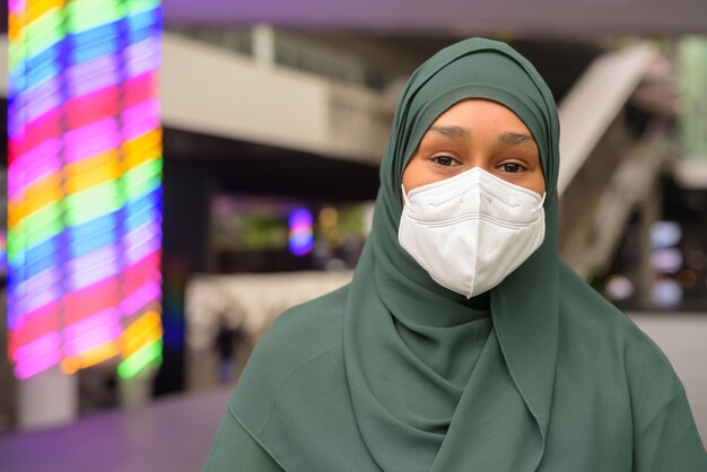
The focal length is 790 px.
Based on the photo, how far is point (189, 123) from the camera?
8141 mm

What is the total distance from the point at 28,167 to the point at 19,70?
536 millimetres

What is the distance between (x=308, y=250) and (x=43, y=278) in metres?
13.3

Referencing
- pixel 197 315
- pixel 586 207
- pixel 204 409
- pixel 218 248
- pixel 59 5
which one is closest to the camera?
pixel 59 5

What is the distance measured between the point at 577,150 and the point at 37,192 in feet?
20.8

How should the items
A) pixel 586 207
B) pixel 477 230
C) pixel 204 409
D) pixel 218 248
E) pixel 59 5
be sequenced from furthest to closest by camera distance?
pixel 218 248
pixel 586 207
pixel 204 409
pixel 59 5
pixel 477 230

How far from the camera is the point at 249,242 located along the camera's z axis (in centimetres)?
1734

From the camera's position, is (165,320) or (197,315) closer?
(165,320)

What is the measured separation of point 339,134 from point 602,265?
4062 mm

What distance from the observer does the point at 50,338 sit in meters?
4.42

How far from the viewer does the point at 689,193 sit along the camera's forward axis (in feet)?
65.1

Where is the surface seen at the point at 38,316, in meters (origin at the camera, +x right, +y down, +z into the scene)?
(-1.75, 0.45, 4.39)

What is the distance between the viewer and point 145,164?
4.78 m

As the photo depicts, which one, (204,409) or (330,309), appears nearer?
(330,309)

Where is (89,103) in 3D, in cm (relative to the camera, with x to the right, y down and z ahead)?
(-152, -77, 456)

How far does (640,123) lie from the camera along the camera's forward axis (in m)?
14.1

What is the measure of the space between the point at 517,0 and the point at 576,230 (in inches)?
209

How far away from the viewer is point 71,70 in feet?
14.7

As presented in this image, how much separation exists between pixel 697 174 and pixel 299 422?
2044 cm

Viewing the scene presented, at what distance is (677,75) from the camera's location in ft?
53.4

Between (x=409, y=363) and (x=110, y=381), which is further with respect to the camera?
(x=110, y=381)

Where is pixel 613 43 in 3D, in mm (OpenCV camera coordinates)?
(5062, -3744, 15367)

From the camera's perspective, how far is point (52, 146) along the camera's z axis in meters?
4.47
